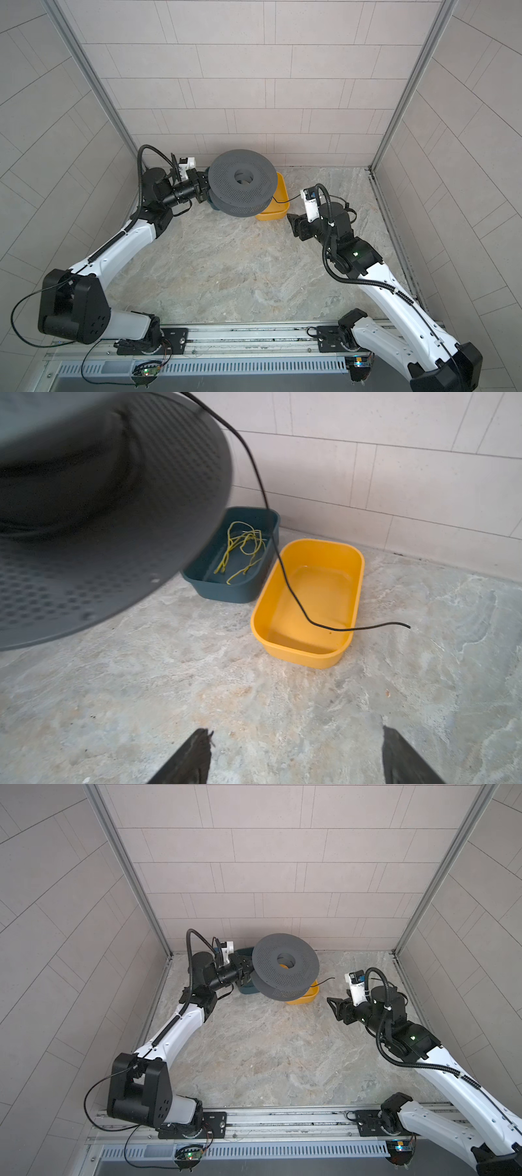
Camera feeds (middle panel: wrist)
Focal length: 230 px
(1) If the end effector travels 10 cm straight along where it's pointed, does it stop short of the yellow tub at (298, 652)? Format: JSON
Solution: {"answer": true}
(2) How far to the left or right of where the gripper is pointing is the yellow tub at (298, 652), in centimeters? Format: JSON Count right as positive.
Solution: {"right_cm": 0.8}
